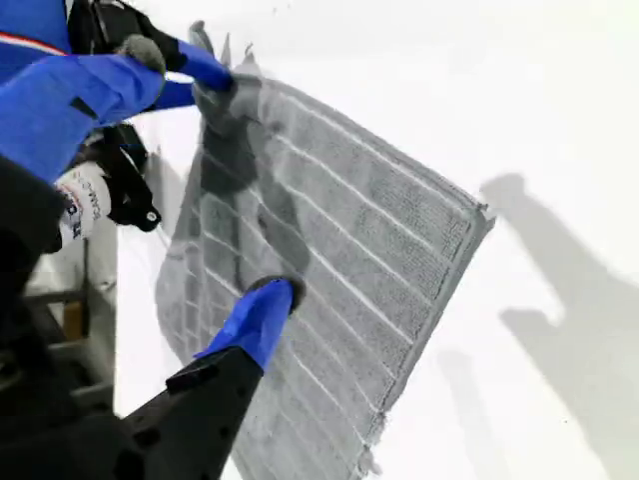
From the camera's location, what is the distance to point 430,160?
217 mm

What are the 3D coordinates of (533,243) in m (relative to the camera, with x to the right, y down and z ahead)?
(0.087, 0.002, 0.186)

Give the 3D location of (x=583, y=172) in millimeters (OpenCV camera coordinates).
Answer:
(98, -25, 170)

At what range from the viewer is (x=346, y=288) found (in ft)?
0.86

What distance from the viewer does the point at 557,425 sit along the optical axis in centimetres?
18.4

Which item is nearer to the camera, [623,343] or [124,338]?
[623,343]

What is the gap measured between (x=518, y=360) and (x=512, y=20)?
13.9 centimetres

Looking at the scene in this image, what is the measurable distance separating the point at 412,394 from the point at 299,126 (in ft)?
0.55

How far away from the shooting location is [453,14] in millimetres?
195

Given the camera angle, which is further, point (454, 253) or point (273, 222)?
point (273, 222)

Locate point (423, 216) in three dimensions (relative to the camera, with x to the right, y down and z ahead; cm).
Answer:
(4.9, -1.1, 21.8)

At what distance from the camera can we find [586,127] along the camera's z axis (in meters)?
0.17

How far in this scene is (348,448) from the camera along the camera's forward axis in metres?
0.28

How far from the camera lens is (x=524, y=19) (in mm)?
175

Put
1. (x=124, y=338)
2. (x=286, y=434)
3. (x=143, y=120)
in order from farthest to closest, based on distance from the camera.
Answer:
(x=124, y=338) → (x=143, y=120) → (x=286, y=434)

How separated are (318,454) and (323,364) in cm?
6.7

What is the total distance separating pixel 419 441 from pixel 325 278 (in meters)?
0.10

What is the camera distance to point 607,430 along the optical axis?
0.17 m

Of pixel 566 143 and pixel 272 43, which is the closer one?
pixel 566 143

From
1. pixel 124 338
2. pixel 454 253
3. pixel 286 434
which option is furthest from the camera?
pixel 124 338

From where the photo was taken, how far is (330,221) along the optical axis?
10.38 inches

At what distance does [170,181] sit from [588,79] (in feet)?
1.23

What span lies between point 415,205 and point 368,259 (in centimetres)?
4.3
